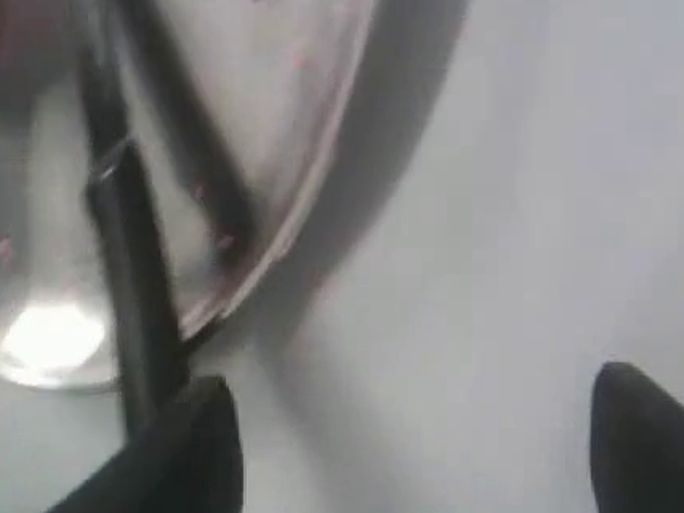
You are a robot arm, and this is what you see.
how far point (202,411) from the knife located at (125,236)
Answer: 8.8 cm
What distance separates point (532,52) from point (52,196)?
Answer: 16.6 cm
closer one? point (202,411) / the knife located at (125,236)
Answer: point (202,411)
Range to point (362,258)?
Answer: 18.1 cm
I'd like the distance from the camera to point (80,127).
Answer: 24.3 cm
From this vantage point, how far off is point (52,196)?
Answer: 25.6 cm
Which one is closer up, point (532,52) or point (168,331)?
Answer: point (532,52)
